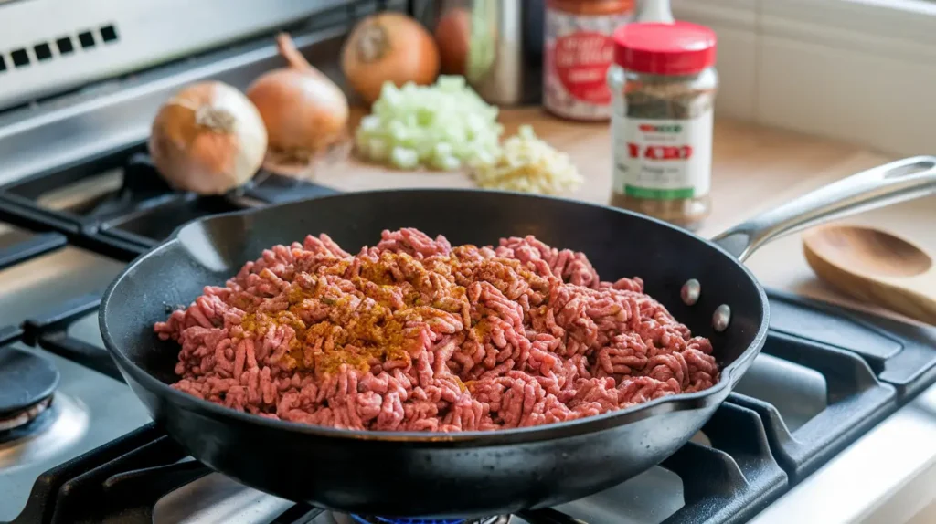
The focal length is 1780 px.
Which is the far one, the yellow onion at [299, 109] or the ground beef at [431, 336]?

yellow onion

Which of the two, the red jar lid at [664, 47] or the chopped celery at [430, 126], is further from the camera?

chopped celery

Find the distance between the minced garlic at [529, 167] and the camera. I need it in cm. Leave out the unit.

105.9

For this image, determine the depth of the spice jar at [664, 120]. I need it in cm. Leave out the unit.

99.1

